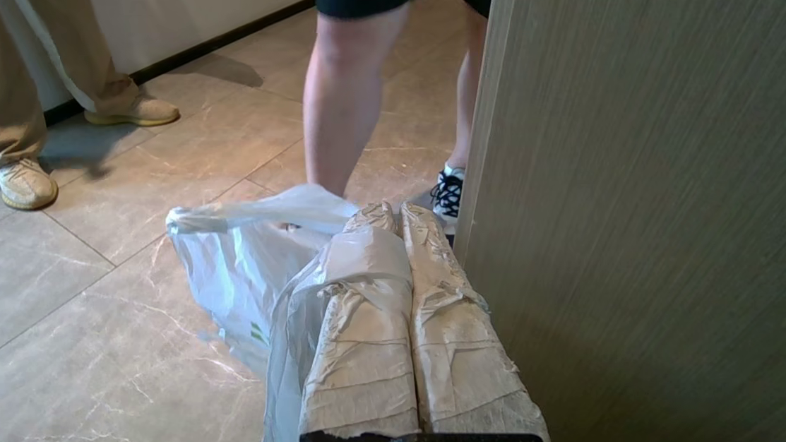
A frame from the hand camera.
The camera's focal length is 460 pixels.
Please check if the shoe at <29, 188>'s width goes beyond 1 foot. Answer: No.
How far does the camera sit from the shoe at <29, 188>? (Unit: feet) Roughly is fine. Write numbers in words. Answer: Four feet.
